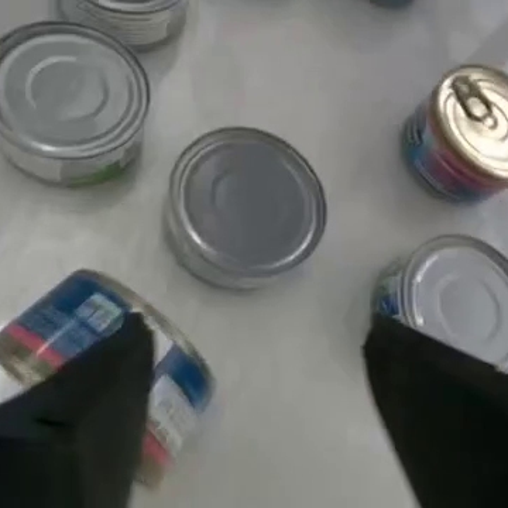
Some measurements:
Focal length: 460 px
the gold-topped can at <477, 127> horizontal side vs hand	right
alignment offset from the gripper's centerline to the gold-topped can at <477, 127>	right by 15.0 centimeters / up by 3.6 centimeters
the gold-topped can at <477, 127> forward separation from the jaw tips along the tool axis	19.2 centimeters
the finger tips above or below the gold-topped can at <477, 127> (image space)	below
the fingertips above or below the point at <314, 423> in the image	above
